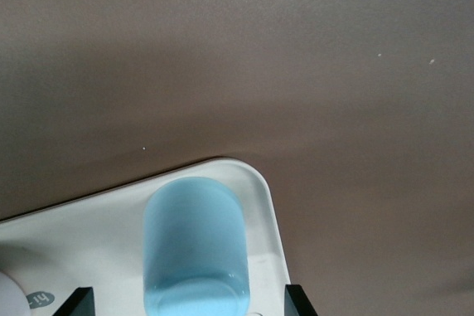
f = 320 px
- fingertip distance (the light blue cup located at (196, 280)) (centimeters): 1.0
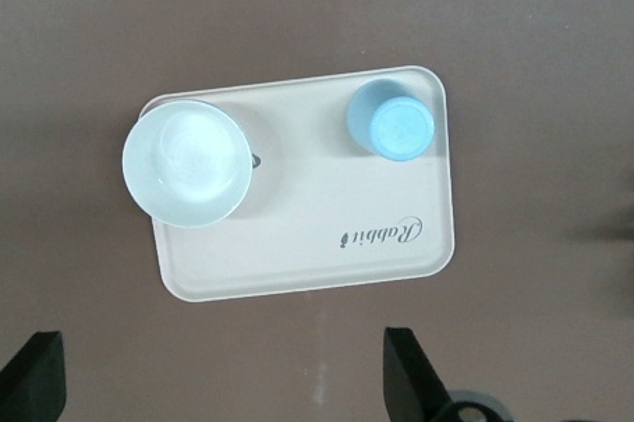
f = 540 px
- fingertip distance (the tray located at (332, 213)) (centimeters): 40.5
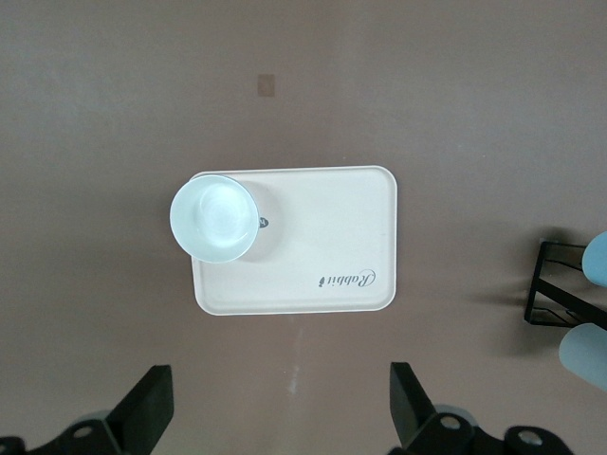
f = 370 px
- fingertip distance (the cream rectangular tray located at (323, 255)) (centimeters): 39.5
